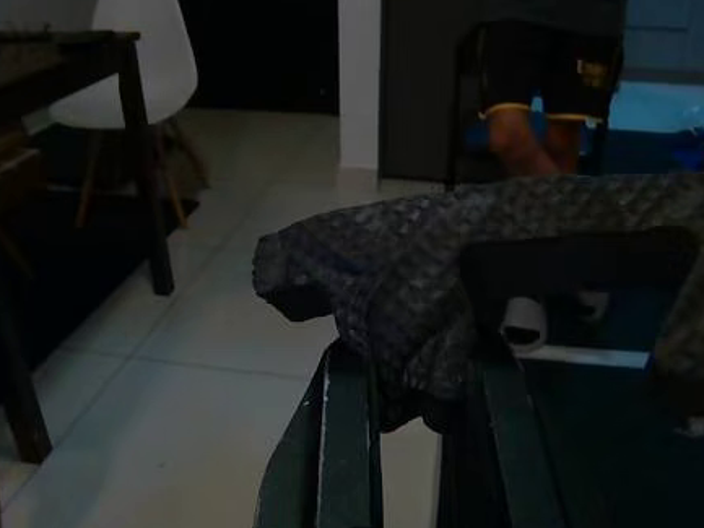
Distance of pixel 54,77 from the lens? About 46.0in.
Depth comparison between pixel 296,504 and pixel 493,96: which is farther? Pixel 493,96.
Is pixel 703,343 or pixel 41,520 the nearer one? Pixel 703,343.
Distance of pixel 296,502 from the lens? About 2.9in.
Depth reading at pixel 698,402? About 3.6in.
